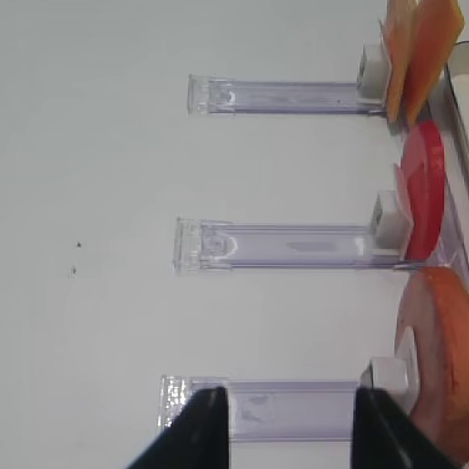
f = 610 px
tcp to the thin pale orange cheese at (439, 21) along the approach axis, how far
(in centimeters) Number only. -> 34.3
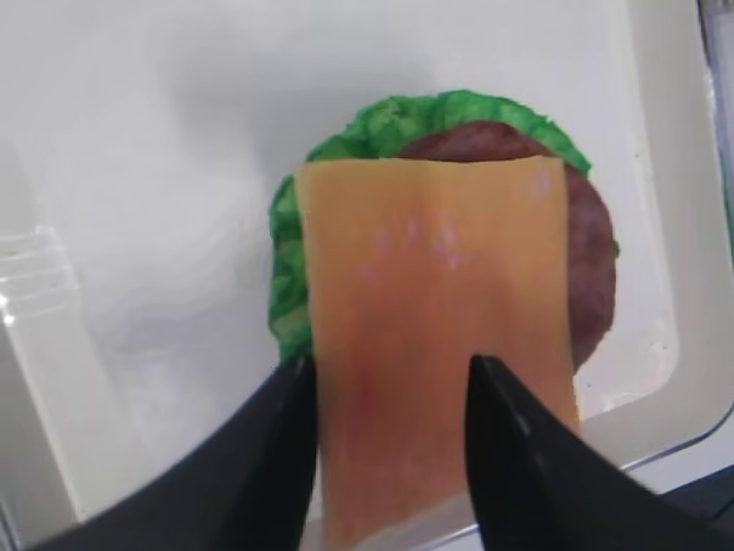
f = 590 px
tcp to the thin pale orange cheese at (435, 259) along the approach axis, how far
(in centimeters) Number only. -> 1.7
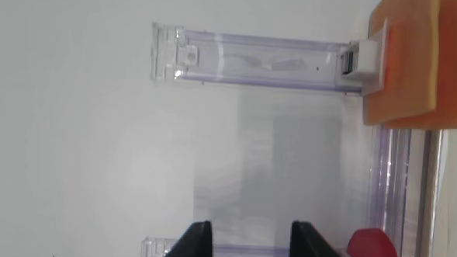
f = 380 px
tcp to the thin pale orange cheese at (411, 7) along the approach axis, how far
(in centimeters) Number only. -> 12.0
